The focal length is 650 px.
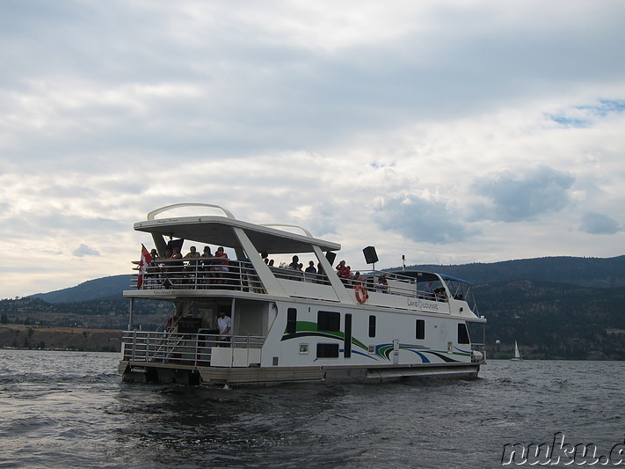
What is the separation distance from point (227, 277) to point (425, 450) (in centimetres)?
885

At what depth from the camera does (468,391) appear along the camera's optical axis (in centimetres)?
2421

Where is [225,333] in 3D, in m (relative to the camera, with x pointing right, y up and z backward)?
(-2.54, -2.87, -18.98)

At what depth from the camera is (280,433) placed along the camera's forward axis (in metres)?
12.8

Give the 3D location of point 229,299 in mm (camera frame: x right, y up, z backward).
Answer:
(-2460, -1940, -19391)

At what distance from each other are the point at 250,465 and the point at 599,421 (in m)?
11.1

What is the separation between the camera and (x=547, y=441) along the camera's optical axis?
13.8 meters

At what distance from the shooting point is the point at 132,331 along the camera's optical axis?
791 inches

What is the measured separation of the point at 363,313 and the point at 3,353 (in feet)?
213

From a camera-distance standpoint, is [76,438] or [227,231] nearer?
[76,438]

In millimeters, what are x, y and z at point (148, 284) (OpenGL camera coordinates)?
(-4995, -1535, -19891)

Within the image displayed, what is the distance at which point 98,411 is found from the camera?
14.6 meters

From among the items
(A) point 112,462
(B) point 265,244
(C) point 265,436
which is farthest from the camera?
(B) point 265,244

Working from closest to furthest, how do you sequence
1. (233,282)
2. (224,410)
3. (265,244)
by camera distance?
(224,410), (233,282), (265,244)

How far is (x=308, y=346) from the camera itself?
2066 centimetres

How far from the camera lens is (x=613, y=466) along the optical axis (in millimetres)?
11594

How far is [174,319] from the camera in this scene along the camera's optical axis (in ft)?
68.8

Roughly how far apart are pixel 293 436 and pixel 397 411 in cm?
515

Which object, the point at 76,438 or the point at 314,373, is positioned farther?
the point at 314,373

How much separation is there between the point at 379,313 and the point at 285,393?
6.79 meters

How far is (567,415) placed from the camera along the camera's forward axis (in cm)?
1815

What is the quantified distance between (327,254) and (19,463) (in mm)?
15043

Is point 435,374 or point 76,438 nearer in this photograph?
point 76,438
